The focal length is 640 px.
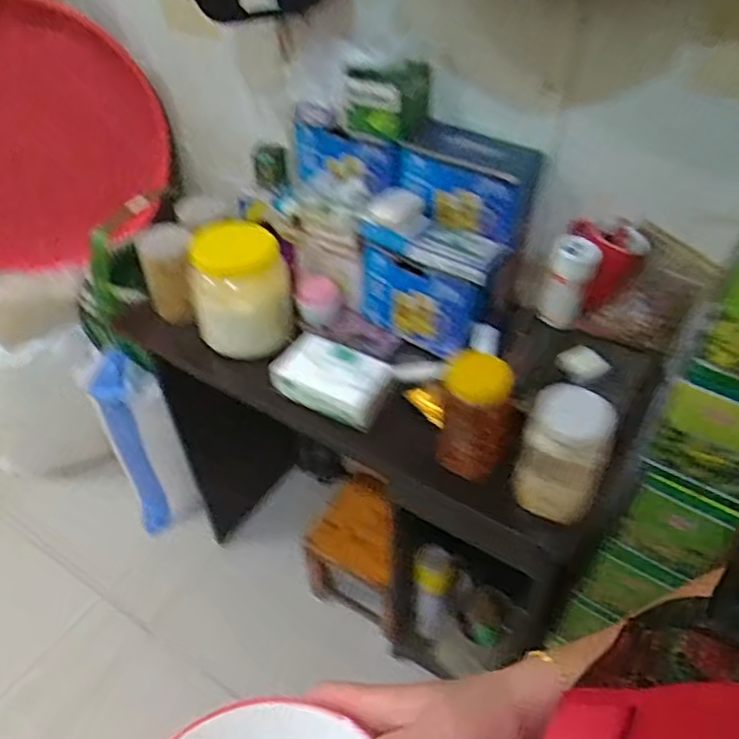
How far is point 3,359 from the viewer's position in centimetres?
136.8

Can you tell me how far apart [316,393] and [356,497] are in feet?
1.650

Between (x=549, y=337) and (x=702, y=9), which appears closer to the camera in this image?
(x=702, y=9)

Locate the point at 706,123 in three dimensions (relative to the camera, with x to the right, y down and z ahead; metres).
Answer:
(0.414, -0.303, 0.786)

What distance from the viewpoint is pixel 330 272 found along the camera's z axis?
1.005 metres

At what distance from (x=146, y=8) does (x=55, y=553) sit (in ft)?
3.894

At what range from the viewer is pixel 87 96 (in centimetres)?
118.9

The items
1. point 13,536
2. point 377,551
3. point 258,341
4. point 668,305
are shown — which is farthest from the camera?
point 13,536

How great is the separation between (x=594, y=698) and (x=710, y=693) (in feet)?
0.242

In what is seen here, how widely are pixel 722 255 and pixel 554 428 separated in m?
0.359

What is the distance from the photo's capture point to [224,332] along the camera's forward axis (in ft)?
3.129

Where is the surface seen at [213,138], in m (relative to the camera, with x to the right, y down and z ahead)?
(-0.302, -0.446, 1.236)

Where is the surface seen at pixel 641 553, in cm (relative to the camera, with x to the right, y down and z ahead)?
(38.6, 26.1, 90.8)

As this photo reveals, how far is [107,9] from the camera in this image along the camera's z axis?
117.1 cm

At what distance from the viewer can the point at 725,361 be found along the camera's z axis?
675 mm

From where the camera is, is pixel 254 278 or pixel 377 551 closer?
pixel 254 278

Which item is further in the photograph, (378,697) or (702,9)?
(702,9)

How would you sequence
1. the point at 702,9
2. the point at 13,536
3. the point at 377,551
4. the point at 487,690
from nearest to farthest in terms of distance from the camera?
the point at 487,690 < the point at 702,9 < the point at 377,551 < the point at 13,536

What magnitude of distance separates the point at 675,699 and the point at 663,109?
0.727 meters

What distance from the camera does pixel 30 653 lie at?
51.92 inches

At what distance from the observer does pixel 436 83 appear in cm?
87.9

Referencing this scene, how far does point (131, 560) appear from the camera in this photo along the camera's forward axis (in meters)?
1.493

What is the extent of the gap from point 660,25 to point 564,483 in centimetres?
54.2
